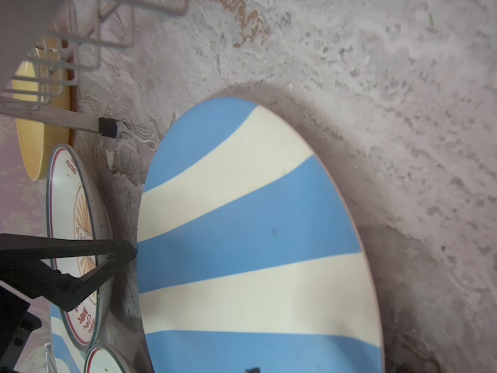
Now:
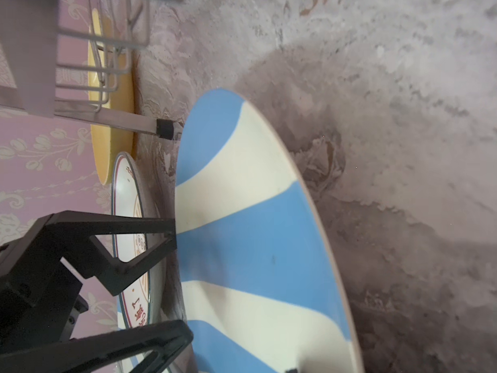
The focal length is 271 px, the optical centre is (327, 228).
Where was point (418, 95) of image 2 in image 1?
[314, 122]
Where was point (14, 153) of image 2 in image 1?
out of view
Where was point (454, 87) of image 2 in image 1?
[335, 120]
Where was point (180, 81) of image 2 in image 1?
[124, 83]
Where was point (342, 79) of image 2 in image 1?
[265, 104]
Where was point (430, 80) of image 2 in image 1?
[321, 113]
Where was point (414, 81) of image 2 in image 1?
[312, 112]
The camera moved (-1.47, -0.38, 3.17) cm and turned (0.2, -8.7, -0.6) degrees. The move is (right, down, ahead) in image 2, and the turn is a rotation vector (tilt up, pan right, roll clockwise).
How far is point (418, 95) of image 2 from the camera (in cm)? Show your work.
Match in image 1: (314, 122)
Lens distortion: small, but non-square pixels can throw off triangulation
Estimated depth ≈ 8.0 cm
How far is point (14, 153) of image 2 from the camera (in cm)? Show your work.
Match in image 1: out of view, so can't triangulate
Estimated depth ≈ 48.4 cm
